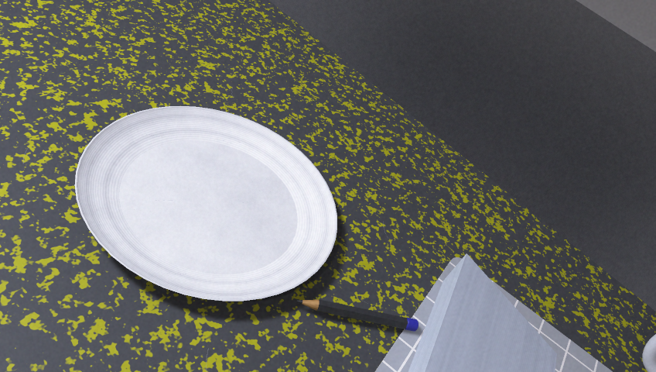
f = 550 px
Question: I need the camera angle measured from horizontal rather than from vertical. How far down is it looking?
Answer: 39 deg

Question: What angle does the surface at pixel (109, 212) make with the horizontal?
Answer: 20 deg

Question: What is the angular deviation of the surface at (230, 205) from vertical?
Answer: 90 deg

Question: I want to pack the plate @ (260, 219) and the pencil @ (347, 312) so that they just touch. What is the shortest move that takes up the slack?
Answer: 1.0 cm

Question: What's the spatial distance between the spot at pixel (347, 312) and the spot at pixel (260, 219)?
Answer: 9.9 cm

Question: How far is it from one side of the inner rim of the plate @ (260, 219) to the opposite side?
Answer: 19.2 cm

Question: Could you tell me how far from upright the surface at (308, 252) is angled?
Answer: 68 deg

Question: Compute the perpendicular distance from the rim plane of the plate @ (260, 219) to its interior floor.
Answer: 1.3 cm

